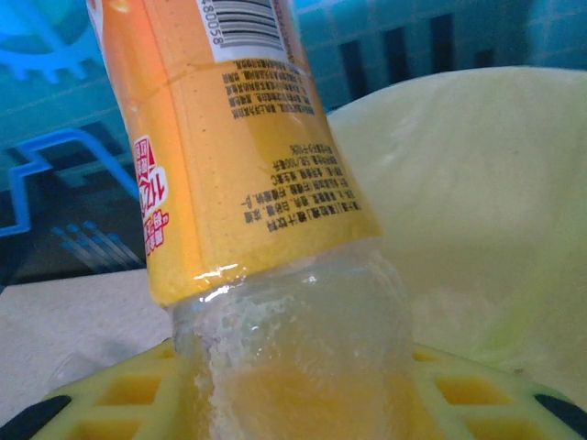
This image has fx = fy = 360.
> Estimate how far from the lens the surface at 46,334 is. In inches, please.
25.9 inches
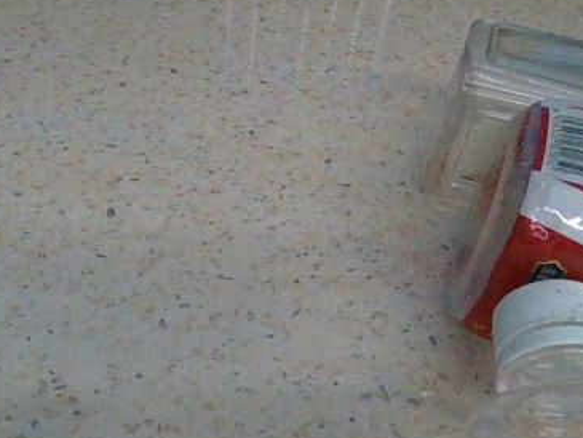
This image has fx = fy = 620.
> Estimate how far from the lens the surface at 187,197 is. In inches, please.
9.7 inches
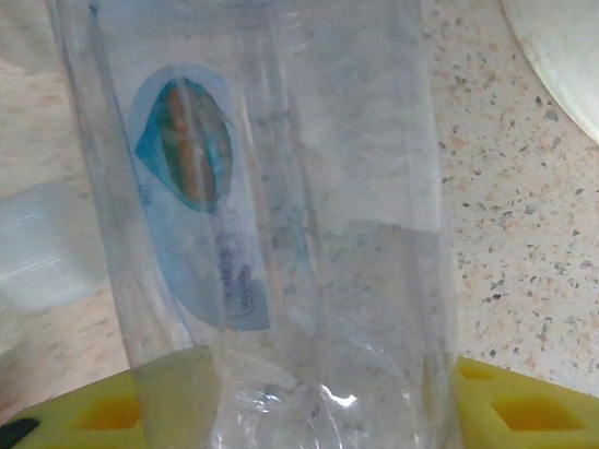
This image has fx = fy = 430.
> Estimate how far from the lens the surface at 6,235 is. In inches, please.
4.0 inches
